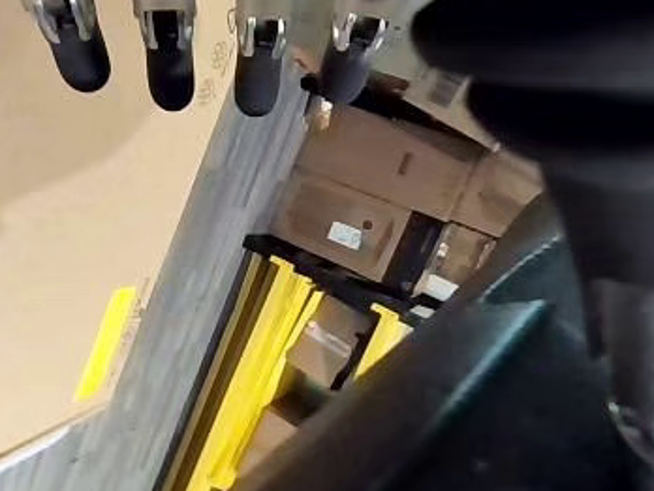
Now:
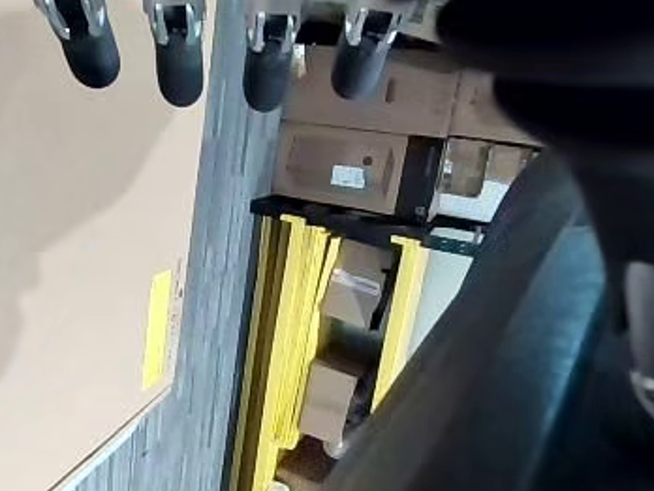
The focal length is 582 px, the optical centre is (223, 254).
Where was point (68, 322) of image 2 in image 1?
[10, 318]
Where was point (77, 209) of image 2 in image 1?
[48, 209]
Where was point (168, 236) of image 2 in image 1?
[138, 255]
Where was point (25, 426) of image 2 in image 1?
out of view
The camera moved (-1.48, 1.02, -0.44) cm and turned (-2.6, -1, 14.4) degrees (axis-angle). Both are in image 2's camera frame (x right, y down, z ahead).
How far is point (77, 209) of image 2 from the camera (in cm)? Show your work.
Match in image 1: (48, 209)
Lens distortion: small
With the camera's turn undone = (48, 209) rotated by (2.6, 1, -14.4) degrees = (49, 227)
Disparity in x = 49 - 77 = -28 px
Pixels from centre = 49 - 223 = -174 px
Depth = (focal length * move right - pixels from centre * move ahead) / disparity = (582 * (-1.48) - (-174) * (-0.44)) / (-28) = (-861.36 - 76.56) / (-28) = -937.92 / (-28) = 33.5 cm
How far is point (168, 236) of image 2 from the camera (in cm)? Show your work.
Match in image 1: (138, 255)
Lens distortion: small
With the camera's turn undone = (138, 255) rotated by (2.6, 1, -14.4) degrees = (148, 249)
Disparity in x = 148 - 168 = -20 px
Pixels from centre = 148 - 223 = -75 px
Depth = (focal length * move right - pixels from centre * move ahead) / disparity = (582 * (-1.48) - (-75) * (-0.44)) / (-20) = (-861.36 - 33) / (-20) = -894.36 / (-20) = 44.7 cm
